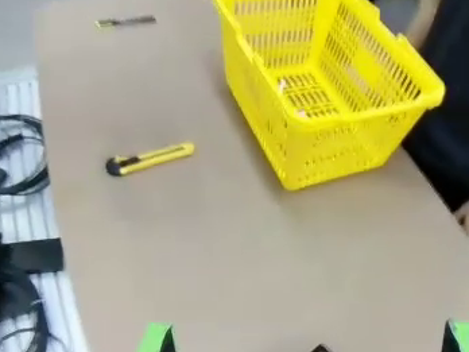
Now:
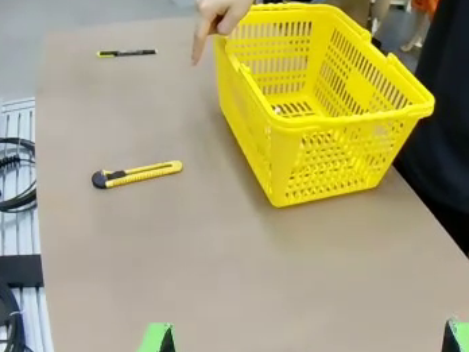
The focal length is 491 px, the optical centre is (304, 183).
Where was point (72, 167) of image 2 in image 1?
[84, 154]
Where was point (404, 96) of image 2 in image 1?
[413, 81]
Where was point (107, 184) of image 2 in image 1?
[121, 171]
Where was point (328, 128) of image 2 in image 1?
[343, 125]
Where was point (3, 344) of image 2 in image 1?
[28, 333]
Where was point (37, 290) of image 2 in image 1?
[55, 275]
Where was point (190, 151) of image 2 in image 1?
[200, 129]
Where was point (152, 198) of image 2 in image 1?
[167, 184]
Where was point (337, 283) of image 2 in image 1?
[349, 266]
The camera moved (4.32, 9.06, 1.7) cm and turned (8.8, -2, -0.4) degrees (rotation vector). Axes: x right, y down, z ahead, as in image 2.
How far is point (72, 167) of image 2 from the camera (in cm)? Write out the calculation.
Match in image 1: (84, 154)
Lens distortion: too large to triangulate
Depth ~ 73.5 cm
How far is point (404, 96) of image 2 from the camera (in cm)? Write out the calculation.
Match in image 1: (413, 81)
Lens distortion: small
Corrected for the turn = (413, 81) rotated by (-8.8, 2, 0.4) degrees = (429, 158)
Shift in y = 158 - 96 = 62 px
Pixels from centre = 158 - 183 = -25 px
Depth = (focal length * move down - pixels from centre * move ahead) / shift = (491 * 9.06 - (-25) * 1.7) / 62 = (4448.46 - (-42.5)) / 62 = 4490.96 / 62 = 72.4 cm
